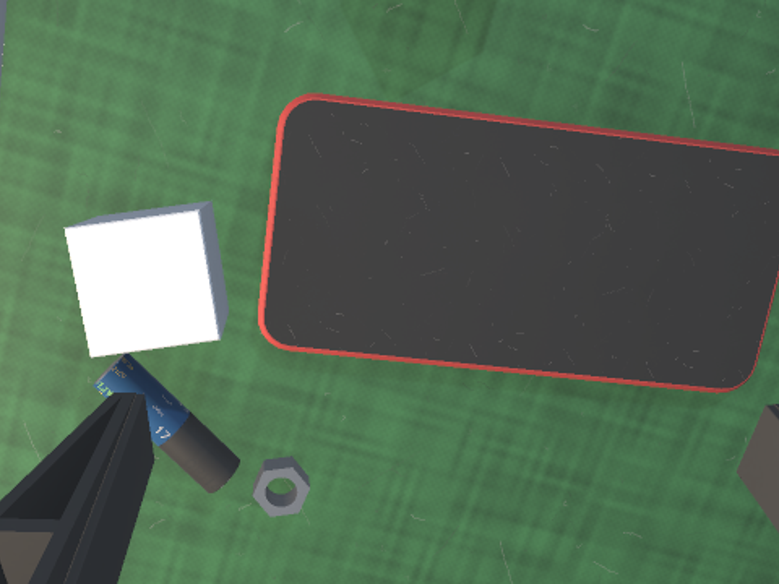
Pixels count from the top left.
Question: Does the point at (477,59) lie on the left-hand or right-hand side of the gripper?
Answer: Right

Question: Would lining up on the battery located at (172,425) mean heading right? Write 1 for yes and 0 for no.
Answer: 0

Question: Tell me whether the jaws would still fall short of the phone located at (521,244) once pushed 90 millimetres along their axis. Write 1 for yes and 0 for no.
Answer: 1

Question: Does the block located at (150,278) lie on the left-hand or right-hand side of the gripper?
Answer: Left

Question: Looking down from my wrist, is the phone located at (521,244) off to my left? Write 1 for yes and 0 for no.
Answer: 0

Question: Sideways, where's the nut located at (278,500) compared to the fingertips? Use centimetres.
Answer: 3.2 centimetres left

